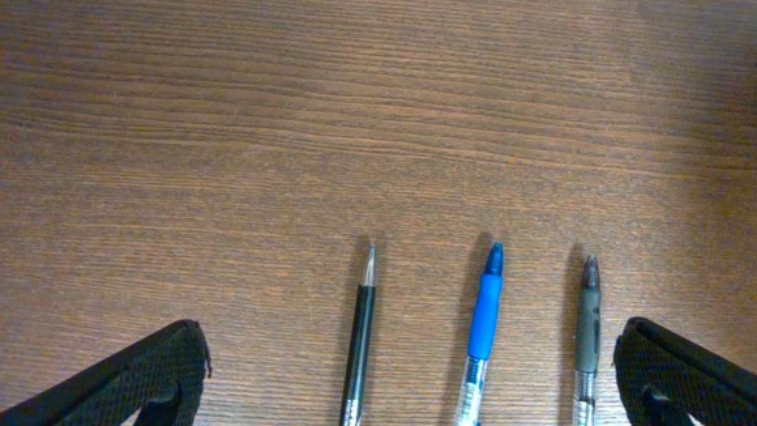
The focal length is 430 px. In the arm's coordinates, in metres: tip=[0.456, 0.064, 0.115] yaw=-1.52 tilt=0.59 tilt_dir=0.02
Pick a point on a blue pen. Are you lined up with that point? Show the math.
Blue pen: pixel (486, 315)
Spot straight below the gripper: (409, 289)
Gap right in the image ≈ 0.037 m
Gap up in the image ≈ -0.011 m
Image right, in the arm's axes = (cos(yaw), sin(yaw)) = (cos(-1.52), sin(-1.52)) = (0.051, -0.999)
Image up, in the arm's axes = (-sin(yaw), cos(yaw)) = (0.999, 0.051)
Move = gap right * image right + gap up * image up = 0.037 * (0.051, -0.999) + (-0.011) * (0.999, 0.051) = (-0.009, -0.038) m
Target = tip + move = (0.456, 0.064) + (-0.009, -0.038) = (0.447, 0.026) m
Distance to move = sqrt((-0.009)^2 + (-0.038)^2) = 0.039 m
Lined up (within 0.02 m)? 0.039 >= 0.02, so no
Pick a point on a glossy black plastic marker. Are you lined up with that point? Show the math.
Glossy black plastic marker: pixel (363, 309)
Spot straight below the gripper: (409, 289)
Gap right in the image ≈ -0.024 m
Gap up in the image ≈ -0.010 m
Image right, in the arm's axes = (cos(yaw), sin(yaw)) = (cos(-1.52), sin(-1.52)) = (0.051, -0.999)
Image up, in the arm's axes = (-sin(yaw), cos(yaw)) = (0.999, 0.051)
Move = gap right * image right + gap up * image up = -0.024 * (0.051, -0.999) + (-0.010) * (0.999, 0.051) = (-0.011, 0.023) m
Target = tip + move = (0.456, 0.064) + (-0.011, 0.023) = (0.445, 0.087) m
Distance to move = sqrt((-0.011)^2 + 0.023^2) = 0.025 m
Lined up (within 0.02 m)? 0.025 >= 0.02, so no
